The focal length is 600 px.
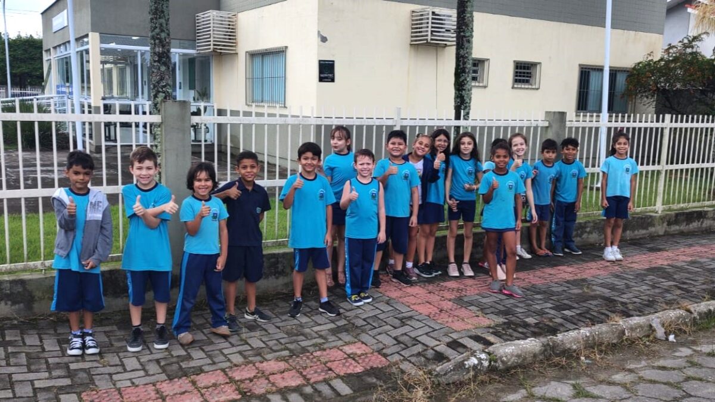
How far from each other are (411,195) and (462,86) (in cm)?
283

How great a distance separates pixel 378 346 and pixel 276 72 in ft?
32.5

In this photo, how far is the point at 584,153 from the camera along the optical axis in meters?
7.88

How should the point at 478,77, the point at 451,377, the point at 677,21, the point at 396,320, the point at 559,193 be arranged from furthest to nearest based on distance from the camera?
the point at 677,21 → the point at 478,77 → the point at 559,193 → the point at 396,320 → the point at 451,377

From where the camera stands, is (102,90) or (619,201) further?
(102,90)

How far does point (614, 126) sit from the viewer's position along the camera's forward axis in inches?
324

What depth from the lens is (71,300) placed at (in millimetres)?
4238

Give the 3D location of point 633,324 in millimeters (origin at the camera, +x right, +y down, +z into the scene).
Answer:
(2339, 1044, 5082)

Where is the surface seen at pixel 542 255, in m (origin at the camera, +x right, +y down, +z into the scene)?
(2.31, 0.68, 7.50)

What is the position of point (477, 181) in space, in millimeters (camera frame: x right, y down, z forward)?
(1294, -206, 6469)

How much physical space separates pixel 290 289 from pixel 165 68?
3.08 meters

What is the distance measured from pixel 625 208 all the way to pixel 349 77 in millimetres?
6515

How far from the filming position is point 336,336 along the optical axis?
15.7 ft

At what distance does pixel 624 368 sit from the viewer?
178 inches

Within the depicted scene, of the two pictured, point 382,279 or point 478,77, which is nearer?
point 382,279

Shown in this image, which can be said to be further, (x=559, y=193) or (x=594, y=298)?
(x=559, y=193)

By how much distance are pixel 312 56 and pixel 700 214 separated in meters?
7.38

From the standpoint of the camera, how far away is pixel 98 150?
45.8 feet

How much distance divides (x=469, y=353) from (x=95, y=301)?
272 cm

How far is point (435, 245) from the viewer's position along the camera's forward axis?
6832 mm

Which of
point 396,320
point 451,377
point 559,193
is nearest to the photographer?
point 451,377

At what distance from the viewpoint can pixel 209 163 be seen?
4.65 meters

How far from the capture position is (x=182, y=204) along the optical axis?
4566 millimetres
